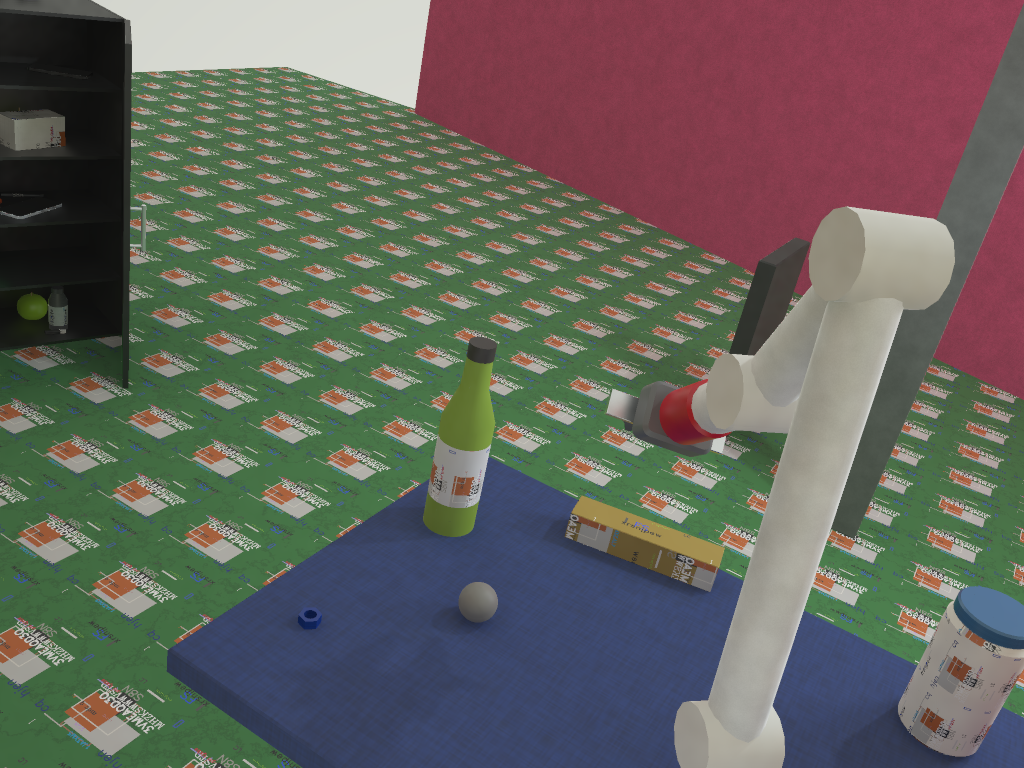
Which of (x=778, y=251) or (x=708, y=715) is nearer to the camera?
(x=708, y=715)

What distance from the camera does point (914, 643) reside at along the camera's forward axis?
2.101 metres

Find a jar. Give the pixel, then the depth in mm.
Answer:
[965,672], 868 mm

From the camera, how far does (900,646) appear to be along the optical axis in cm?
208.2

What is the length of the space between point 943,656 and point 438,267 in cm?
293.1

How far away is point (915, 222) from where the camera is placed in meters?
0.574

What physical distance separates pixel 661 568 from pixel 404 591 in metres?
0.302

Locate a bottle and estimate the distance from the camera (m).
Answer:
(462, 446), 1.018 m

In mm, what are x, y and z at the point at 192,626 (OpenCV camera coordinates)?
(-586, 445, 1733)

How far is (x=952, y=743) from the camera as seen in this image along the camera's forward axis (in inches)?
35.34

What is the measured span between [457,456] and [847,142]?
3424mm

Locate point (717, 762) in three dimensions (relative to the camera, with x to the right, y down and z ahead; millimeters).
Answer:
(151, 278, 693)

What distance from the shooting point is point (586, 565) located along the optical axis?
1072 mm

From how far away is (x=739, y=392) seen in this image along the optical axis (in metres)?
0.693

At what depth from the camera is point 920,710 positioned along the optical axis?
0.910 m

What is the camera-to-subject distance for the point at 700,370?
3238 millimetres

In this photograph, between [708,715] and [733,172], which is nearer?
[708,715]

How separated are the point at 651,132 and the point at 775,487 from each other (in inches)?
168.29

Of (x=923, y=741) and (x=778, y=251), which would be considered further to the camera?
(x=778, y=251)
